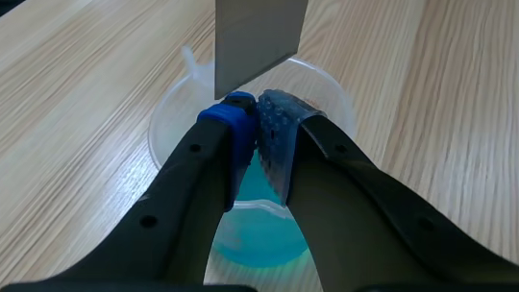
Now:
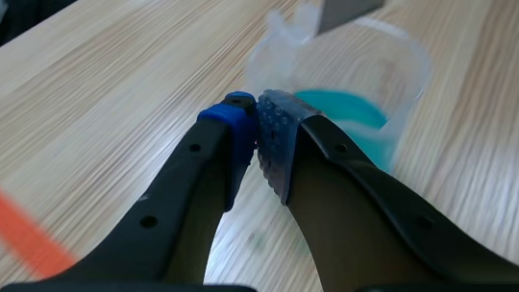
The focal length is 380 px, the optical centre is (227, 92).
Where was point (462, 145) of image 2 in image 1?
[401, 172]
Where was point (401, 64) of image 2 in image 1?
[326, 107]
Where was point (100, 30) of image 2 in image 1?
[10, 63]
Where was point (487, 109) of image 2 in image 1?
[424, 127]
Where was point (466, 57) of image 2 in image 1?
[401, 70]
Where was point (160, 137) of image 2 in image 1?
[76, 192]
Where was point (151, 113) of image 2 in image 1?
[67, 163]
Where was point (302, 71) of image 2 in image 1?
hidden
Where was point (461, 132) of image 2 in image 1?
[399, 156]
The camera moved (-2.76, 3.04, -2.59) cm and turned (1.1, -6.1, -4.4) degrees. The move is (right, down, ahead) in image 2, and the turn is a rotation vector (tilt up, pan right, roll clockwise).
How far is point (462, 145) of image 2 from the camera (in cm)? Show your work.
Same point in image 1: (401, 172)
Lens distortion: small
Corrected for the turn = (401, 172) rotated by (-1.1, 6.1, 4.4) degrees = (446, 200)
Disparity in y = 200 − 145 = 55 px
Pixels from centre = 200 − 92 = 108 px
Depth = (focal length × move down − pixels from centre × move ahead) ÷ disparity = (380 × 3.04 − 108 × (-2.59)) ÷ 55 = (1155.2 − (-279.72)) ÷ 55 = 1434.92 ÷ 55 = 26.1 cm
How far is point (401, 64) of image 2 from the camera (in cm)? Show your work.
Same point in image 1: (326, 107)
Lens distortion: small
Corrected for the turn = (326, 107) rotated by (-1.1, 6.1, 4.4) degrees = (369, 124)
Disparity in y = 124 − 64 = 60 px
Pixels from centre = 124 − 92 = 32 px
Depth = (focal length × move down − pixels from centre × move ahead) ÷ disparity = (380 × 3.04 − 32 × (-2.59)) ÷ 60 = (1155.2 − (-82.88)) ÷ 60 = 1238.08 ÷ 60 = 20.6 cm
